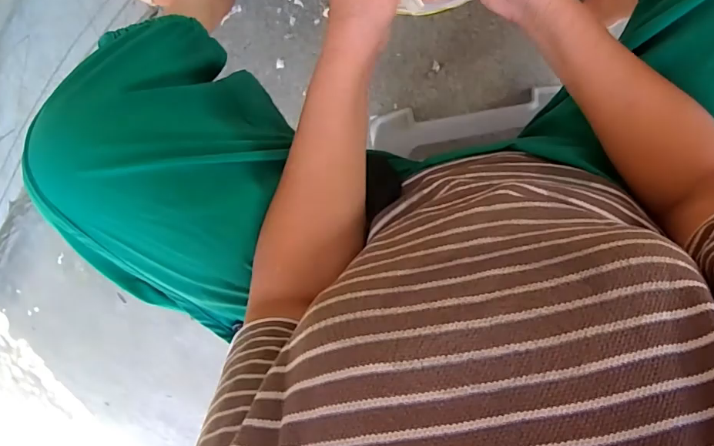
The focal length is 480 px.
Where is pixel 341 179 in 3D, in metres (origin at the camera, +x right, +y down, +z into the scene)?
(-0.012, -0.034, 0.367)

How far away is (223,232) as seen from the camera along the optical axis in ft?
1.242

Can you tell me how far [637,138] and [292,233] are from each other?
277mm

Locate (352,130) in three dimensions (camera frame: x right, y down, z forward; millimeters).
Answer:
(-4, -71, 364)

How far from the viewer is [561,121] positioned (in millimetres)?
433

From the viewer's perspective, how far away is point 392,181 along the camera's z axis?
425 mm

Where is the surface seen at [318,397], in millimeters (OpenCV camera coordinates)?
(-21, 84, 220)

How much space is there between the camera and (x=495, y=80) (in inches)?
29.36

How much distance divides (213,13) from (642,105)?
54.4 cm

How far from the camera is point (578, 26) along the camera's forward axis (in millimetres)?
308

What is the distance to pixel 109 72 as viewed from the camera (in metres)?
0.330

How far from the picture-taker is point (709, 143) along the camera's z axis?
0.276m

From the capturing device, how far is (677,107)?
289mm

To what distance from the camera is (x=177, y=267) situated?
1.196ft

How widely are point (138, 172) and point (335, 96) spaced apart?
0.161 m

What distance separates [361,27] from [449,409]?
27.0 cm
